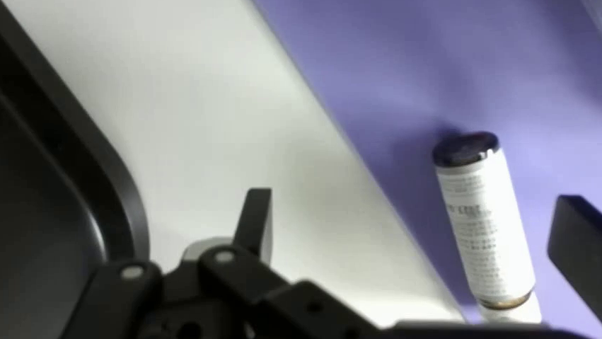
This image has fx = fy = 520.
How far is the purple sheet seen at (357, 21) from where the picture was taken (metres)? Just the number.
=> 0.179
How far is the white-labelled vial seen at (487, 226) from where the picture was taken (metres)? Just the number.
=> 0.179
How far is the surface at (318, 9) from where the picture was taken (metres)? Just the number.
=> 0.179
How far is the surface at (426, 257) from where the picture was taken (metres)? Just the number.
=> 0.208
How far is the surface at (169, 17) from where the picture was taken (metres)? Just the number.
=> 0.186
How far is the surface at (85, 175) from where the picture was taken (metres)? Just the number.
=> 0.195
